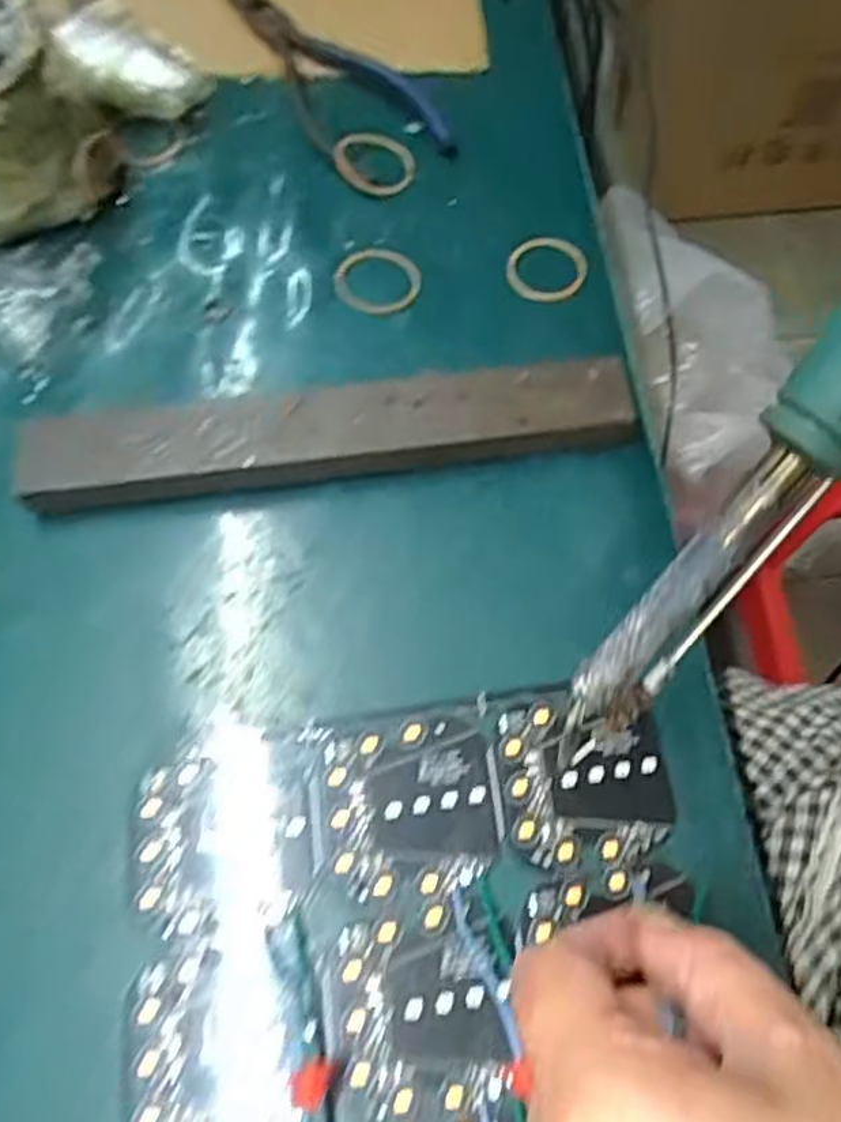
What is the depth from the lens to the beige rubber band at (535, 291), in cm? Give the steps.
Edge pixels: (505, 270), (588, 270)
Physical size parallel to the image plane ≈ 3.4 cm
Size in pixels = 588 - 505 = 83 px
Focal length ≈ 840 px
Depth = focal length × physical size / size in pixels = 840 × 3.4 / 83 = 34.4 cm
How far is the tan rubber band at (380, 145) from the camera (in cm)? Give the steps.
Edge pixels: (332, 164), (415, 164)
Physical size parallel to the image plane ≈ 3.5 cm
Size in pixels = 415 - 332 = 83 px
Depth = focal length × physical size / size in pixels = 840 × 3.5 / 83 = 35.4 cm
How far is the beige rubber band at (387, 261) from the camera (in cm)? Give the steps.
Edge pixels: (332, 281), (422, 281)
Physical size parallel to the image plane ≈ 3.6 cm
Size in pixels = 422 - 332 = 90 px
Depth = focal length × physical size / size in pixels = 840 × 3.6 / 90 = 33.6 cm
